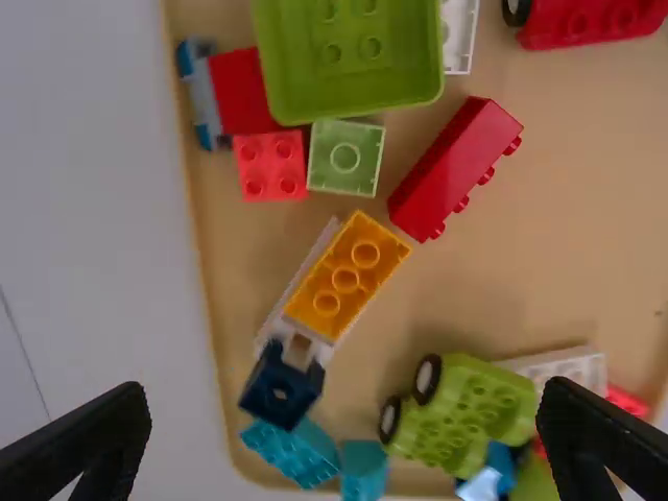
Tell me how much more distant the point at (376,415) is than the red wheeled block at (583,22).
11.6 cm

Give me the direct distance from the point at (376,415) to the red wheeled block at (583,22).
24.4 cm

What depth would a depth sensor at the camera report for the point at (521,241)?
22.0 cm

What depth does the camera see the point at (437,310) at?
24.1 cm

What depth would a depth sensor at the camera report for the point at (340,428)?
28.4 cm

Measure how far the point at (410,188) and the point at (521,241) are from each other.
7.6 cm

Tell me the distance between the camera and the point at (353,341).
25.4 cm

